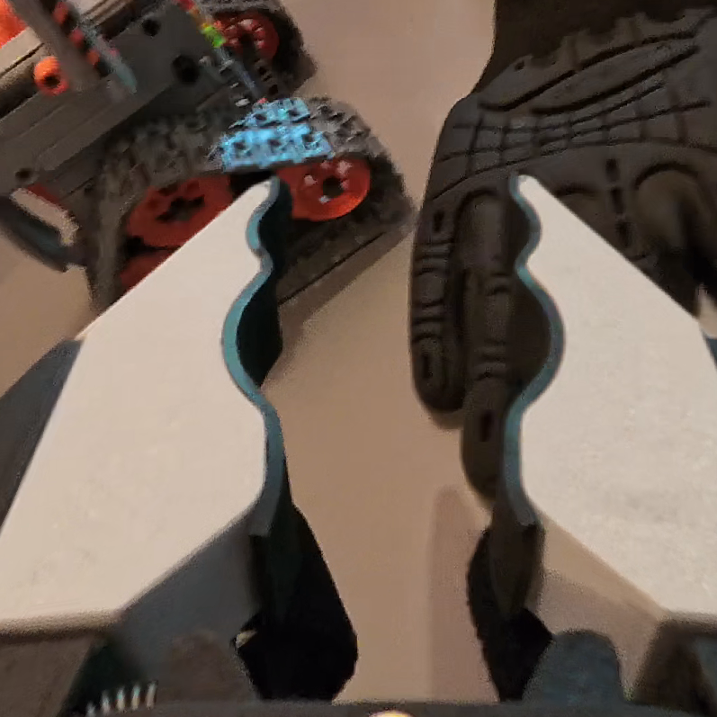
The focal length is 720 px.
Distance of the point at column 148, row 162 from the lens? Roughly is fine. 23 cm
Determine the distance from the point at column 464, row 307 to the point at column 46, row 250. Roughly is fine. 16 cm
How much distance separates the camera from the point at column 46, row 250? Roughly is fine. 27 cm
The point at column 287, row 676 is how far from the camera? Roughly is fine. 22 cm
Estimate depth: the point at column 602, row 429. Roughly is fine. 8 cm
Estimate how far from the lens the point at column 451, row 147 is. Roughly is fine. 25 cm
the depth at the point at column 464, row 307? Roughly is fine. 23 cm
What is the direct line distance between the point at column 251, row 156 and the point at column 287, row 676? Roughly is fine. 16 cm
